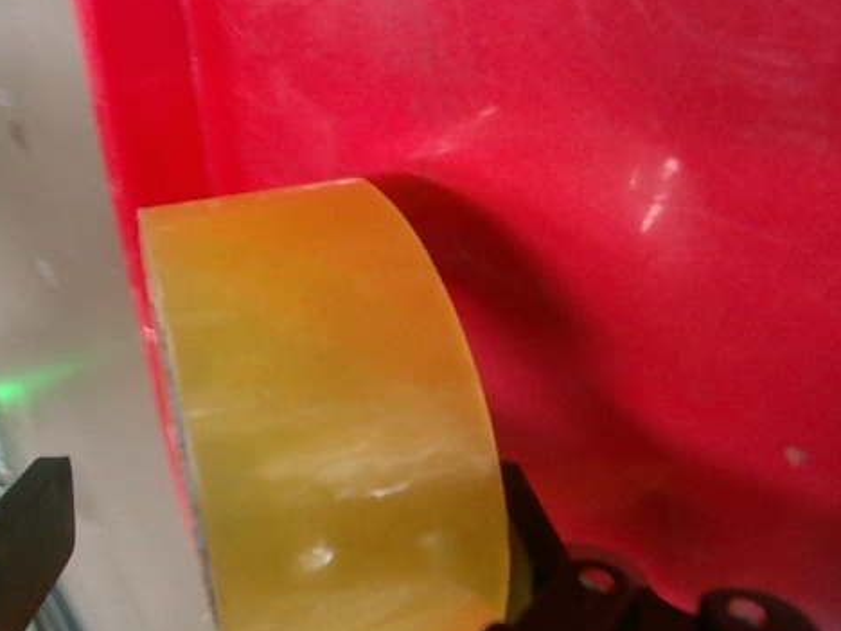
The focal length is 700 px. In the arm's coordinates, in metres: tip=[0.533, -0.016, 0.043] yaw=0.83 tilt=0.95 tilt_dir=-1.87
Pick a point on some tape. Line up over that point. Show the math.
Tape: pixel (336, 437)
Where the gripper would land: (415, 398)
Error right in the image ≈ 0.038 m, after correcting for the viewing angle (in raw pixels, the point is left of the landing spot)
Error up in the image ≈ 0.050 m, after correcting for the viewing angle (in raw pixels, the point is below the landing spot)
Image right, in the arm's axes = (cos(yaw), sin(yaw)) = (cos(0.83), sin(0.83)) = (0.675, 0.738)
Image up, in the arm's axes = (-sin(yaw), cos(yaw)) = (-0.738, 0.675)
Move = error right × image right + error up × image up = 0.038 × (0.675, 0.738) + 0.050 × (-0.738, 0.675) = (-0.011, 0.062) m
New position = tip + move = (0.533, -0.016) + (-0.011, 0.062) = (0.522, 0.046) m
Distance to move = √((-0.011)² + 0.062²) = 0.063 m
Lined up already (within 0.02 m)? 0.063 ≥ 0.02, so no
